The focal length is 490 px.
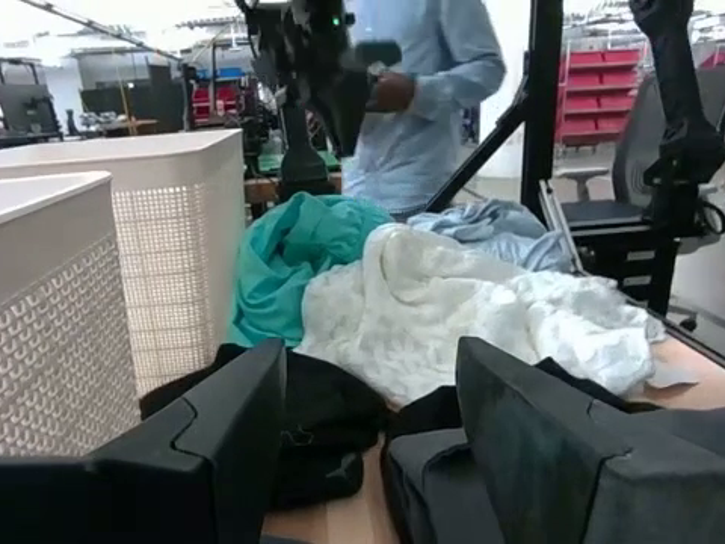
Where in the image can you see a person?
[428, 91]

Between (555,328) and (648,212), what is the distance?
1.864 ft

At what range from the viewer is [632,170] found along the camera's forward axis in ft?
7.797

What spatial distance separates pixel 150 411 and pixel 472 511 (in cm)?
28.4

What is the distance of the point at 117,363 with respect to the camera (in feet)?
0.723

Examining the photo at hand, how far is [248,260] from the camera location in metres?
0.500

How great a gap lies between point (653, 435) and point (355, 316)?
396 millimetres

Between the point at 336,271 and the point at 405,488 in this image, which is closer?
the point at 405,488

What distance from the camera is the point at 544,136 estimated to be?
0.752 metres

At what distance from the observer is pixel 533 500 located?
75mm

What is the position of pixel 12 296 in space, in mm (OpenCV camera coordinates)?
(-100, 7, 133)

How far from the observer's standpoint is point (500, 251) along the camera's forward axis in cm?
62.5

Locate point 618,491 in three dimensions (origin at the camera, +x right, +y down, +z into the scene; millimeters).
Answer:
(29, 25, 57)

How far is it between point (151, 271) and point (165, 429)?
0.361m

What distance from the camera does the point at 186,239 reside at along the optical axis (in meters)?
0.388

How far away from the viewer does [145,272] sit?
391 millimetres

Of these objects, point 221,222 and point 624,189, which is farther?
point 624,189

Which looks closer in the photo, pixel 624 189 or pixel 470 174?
pixel 470 174
